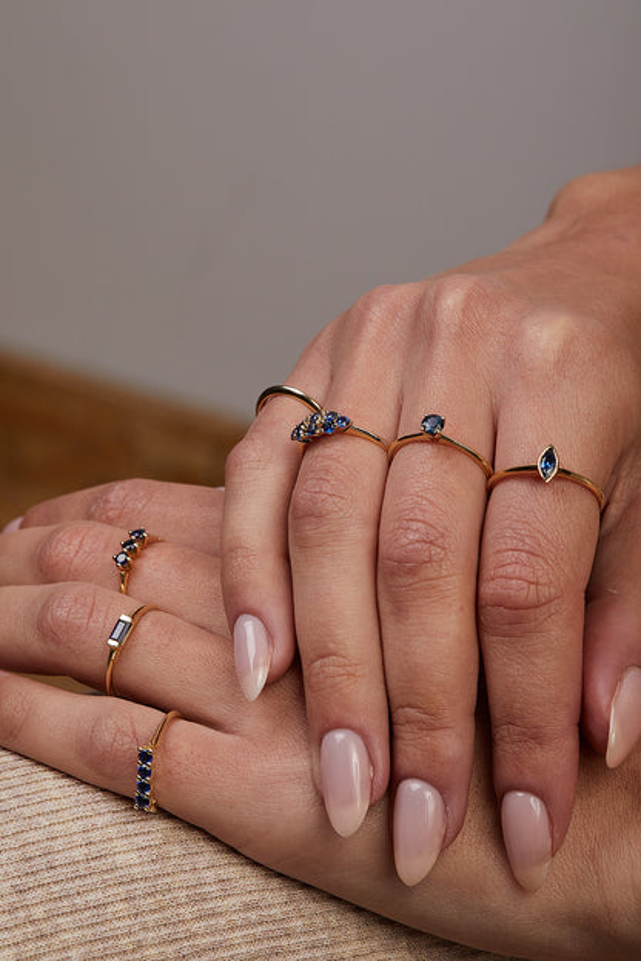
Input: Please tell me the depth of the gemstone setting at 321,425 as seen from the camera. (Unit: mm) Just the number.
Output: 274
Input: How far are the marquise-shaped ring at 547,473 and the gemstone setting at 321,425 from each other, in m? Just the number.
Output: 0.042
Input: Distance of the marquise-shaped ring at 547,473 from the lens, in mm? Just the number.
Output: 257
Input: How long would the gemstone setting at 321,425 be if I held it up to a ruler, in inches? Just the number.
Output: 0.4
